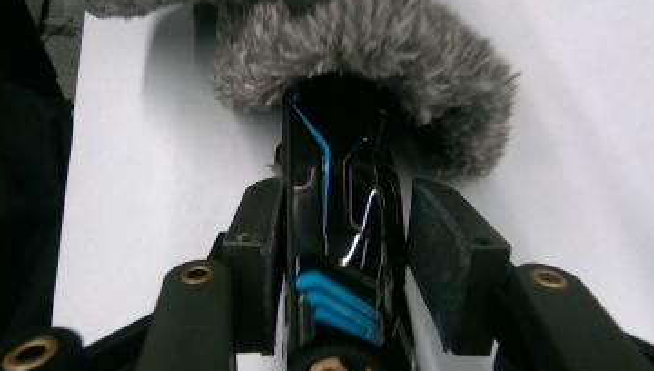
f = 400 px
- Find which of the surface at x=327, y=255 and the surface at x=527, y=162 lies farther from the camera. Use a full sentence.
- From the camera's viewpoint, the farther of the surface at x=327, y=255 and the surface at x=527, y=162 is the surface at x=527, y=162.
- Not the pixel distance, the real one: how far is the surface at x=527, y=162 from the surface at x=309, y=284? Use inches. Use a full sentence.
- The real-world distance between the surface at x=527, y=162 and the surface at x=309, y=284 is approximately 5.3in.
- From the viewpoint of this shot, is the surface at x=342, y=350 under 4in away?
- Yes.
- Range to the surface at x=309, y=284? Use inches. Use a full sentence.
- The range from the camera to the surface at x=309, y=284 is 3.0in.
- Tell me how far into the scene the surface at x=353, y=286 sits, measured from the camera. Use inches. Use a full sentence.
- In camera coordinates, the surface at x=353, y=286 has a depth of 3.1in.
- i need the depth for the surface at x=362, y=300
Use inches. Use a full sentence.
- Looking through the camera, the surface at x=362, y=300 is about 3.1in away.
